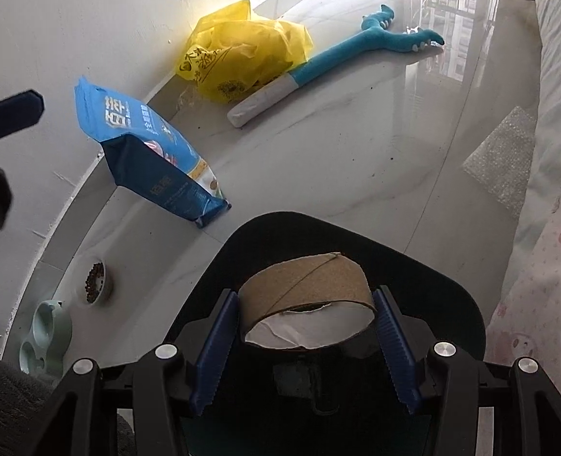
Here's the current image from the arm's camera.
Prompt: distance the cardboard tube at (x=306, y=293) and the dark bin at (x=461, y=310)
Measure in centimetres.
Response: 14.6 centimetres

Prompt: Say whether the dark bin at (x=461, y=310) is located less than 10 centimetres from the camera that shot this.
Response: no

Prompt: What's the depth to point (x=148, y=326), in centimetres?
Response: 55.0 centimetres

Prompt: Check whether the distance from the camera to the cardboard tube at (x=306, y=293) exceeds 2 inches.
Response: yes

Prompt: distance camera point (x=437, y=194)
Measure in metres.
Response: 0.497 metres

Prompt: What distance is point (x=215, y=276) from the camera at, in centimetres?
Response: 24.0 centimetres

